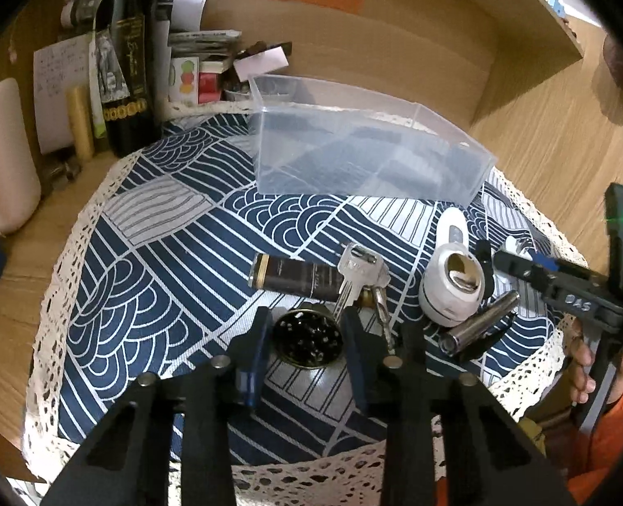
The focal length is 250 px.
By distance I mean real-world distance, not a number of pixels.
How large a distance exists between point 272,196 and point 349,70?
0.328 m

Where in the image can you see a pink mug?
(3, 158)

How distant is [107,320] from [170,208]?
0.097m

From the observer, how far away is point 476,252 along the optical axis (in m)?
0.183

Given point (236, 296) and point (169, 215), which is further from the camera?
point (169, 215)

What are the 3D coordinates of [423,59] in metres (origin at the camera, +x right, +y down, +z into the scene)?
(0.212, -0.361, 0.335)

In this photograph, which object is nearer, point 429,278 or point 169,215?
point 429,278

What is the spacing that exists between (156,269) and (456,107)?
23.27 inches

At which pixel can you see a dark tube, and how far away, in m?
(295, 275), 0.139 m

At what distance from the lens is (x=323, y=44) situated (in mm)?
310

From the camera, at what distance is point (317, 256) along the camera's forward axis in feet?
0.541

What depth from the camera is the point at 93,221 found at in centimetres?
13.7

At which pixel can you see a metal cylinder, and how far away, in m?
(480,322), 0.134 m

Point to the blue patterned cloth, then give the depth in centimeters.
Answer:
[164, 248], 13.7 centimeters

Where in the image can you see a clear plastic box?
(361, 146)

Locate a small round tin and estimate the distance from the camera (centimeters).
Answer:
(308, 339), 11.0 centimeters

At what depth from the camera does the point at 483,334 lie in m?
0.139

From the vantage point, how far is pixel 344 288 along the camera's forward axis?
0.460 feet

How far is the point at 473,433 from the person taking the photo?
0.042 meters

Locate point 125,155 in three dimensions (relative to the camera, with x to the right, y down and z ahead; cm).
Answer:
(-21.3, -11.1, 21.6)

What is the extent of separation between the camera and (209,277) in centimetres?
13.5

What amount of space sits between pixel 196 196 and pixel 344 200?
121 millimetres

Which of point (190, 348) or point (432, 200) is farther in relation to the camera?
point (432, 200)
